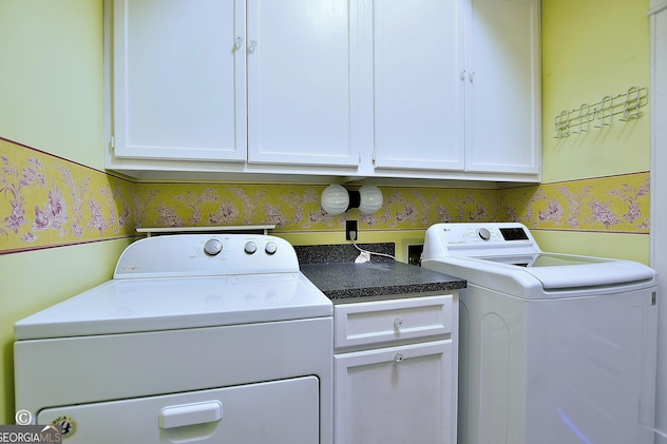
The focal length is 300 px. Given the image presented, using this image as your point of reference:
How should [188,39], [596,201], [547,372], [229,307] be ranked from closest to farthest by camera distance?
[229,307] < [547,372] < [188,39] < [596,201]

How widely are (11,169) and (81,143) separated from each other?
309mm

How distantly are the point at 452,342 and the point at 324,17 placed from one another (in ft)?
4.53

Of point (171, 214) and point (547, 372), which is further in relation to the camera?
point (171, 214)

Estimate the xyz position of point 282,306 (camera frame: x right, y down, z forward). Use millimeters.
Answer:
(-135, 223, 796)

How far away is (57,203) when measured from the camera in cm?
87

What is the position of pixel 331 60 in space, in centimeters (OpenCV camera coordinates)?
(-1, -68, 127)

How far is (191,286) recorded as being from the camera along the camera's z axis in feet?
3.34

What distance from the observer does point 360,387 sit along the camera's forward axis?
99cm

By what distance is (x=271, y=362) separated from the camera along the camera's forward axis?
0.77 metres

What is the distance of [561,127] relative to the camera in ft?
4.95

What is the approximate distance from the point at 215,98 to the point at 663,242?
177cm

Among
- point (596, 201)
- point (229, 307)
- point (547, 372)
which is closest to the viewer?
point (229, 307)

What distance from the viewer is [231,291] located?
941mm

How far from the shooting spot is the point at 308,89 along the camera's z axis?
1.25m

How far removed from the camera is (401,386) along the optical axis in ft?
3.40

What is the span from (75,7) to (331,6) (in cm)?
89

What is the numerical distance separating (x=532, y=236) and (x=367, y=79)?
47.8 inches

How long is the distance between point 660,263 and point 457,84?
1.07 meters

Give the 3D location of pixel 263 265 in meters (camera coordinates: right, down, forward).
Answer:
(-0.29, 0.18, 1.23)

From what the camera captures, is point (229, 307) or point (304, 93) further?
point (304, 93)

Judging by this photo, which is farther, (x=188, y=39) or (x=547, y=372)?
(x=188, y=39)

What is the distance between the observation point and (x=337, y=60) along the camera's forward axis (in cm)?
128
